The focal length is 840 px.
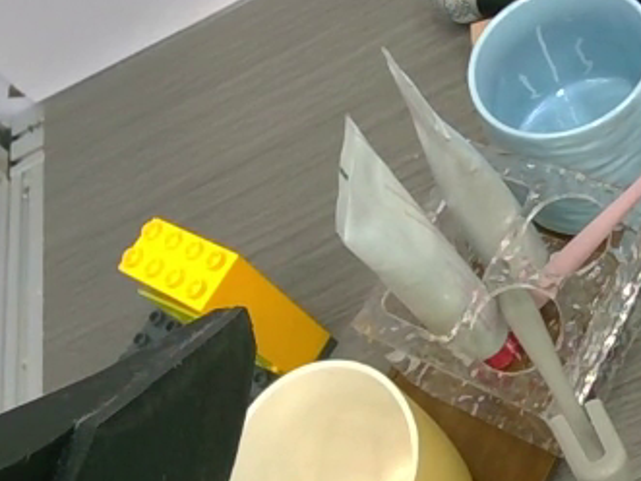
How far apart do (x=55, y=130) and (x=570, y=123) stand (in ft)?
1.460

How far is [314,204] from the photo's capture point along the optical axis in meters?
0.552

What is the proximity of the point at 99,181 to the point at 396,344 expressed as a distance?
0.382 m

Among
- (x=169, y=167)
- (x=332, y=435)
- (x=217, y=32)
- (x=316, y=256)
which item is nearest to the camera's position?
(x=332, y=435)

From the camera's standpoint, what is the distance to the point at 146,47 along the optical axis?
2.394 feet

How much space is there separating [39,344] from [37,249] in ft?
0.275

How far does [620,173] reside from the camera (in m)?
0.366

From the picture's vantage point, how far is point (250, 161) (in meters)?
0.599

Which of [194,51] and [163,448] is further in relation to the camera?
[194,51]

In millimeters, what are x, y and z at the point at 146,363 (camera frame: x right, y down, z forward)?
(-23, 17, 120)

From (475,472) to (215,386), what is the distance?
279 millimetres

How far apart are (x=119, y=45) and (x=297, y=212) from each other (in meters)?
0.279

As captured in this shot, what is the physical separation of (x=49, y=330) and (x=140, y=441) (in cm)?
52.8

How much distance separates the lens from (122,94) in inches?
27.80

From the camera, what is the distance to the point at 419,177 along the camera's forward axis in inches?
20.54

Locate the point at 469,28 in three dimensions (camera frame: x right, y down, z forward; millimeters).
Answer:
(102, -145, 563)

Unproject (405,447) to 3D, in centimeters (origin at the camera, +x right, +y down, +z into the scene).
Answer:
(3.7, 8.8, 35.9)

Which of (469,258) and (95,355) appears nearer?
(469,258)

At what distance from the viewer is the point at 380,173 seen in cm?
30.8

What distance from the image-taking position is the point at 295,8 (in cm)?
66.2

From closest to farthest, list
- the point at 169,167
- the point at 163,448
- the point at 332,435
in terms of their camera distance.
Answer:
the point at 163,448 → the point at 332,435 → the point at 169,167

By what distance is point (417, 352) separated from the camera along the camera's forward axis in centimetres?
33.8

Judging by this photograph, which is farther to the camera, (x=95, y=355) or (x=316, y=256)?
(x=95, y=355)
